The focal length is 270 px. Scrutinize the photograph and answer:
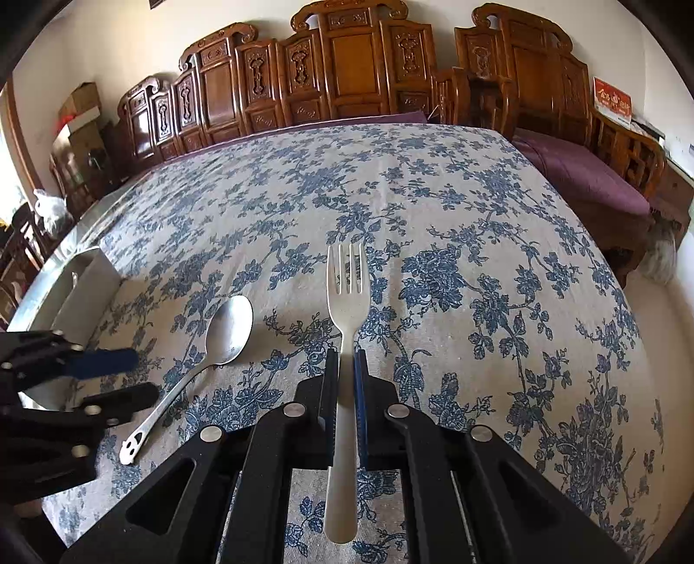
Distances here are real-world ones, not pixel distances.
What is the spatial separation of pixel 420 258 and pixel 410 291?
1.39 inches

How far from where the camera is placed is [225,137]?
112.9 centimetres

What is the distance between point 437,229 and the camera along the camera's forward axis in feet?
0.740

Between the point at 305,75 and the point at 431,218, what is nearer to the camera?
the point at 431,218

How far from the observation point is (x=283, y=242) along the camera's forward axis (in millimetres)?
241

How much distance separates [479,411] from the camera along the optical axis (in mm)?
122

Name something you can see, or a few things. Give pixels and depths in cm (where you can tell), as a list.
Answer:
- metal spoon (226, 330): 17.2 cm
- purple-cushioned bench (586, 174)
- pale fork (347, 295): 15.8 cm
- grey metal tray (87, 278)

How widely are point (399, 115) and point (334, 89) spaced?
31.6cm

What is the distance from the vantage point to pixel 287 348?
0.167m

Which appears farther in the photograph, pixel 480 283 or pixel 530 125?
pixel 530 125

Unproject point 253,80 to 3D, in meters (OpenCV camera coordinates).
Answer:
(-0.446, -1.024, 0.930)

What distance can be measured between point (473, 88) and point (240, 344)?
31.85 inches

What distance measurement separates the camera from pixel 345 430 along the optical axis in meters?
0.098

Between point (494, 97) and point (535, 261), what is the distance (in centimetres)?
65.7

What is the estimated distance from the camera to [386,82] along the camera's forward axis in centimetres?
86.0

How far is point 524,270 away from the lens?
18.1 centimetres

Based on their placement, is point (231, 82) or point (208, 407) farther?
point (231, 82)

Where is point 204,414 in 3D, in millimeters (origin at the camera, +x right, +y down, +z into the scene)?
(-89, 77, 140)
